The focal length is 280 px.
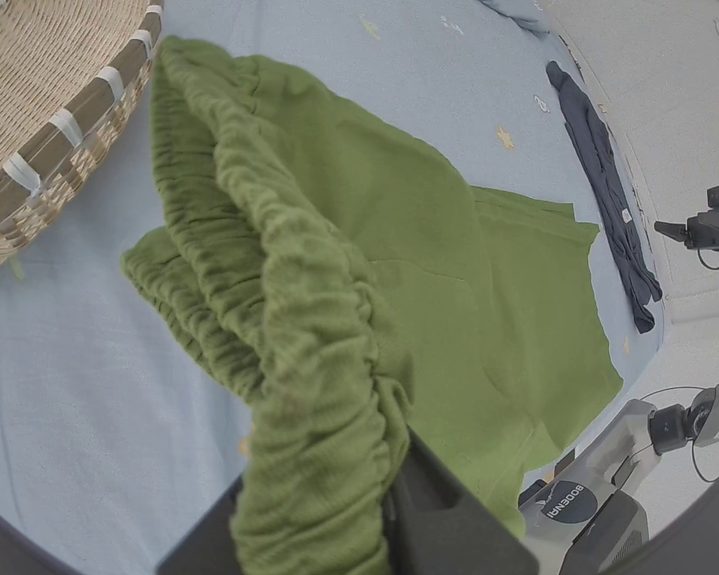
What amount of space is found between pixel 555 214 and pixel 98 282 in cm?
45.5

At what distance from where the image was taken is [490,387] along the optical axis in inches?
8.02

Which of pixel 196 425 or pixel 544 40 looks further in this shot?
pixel 544 40

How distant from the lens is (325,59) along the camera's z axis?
0.223 metres

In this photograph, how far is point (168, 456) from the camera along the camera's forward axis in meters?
0.135

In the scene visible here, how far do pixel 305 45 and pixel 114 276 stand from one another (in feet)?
0.877

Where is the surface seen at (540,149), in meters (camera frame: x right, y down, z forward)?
(0.291, -0.212, 0.369)

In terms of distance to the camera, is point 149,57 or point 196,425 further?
point 196,425

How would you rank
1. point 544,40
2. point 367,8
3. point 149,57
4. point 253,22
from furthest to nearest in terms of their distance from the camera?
1. point 544,40
2. point 367,8
3. point 253,22
4. point 149,57

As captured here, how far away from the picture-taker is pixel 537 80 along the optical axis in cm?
44.5

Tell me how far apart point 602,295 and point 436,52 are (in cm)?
45.6

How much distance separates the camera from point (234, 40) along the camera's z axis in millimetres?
184

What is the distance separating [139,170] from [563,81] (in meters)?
0.812

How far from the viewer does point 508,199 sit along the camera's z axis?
276mm

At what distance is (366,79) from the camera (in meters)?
0.239

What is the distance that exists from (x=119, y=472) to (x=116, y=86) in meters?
0.211

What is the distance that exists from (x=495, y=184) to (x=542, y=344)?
182 millimetres

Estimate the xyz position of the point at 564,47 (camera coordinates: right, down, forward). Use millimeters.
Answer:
(772, -846, 666)

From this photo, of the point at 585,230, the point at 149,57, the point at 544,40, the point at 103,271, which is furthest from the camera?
the point at 544,40

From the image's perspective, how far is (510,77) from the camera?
1.270ft

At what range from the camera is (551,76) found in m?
0.469

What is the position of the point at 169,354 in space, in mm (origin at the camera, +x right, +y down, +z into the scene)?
(-112, 42, 145)
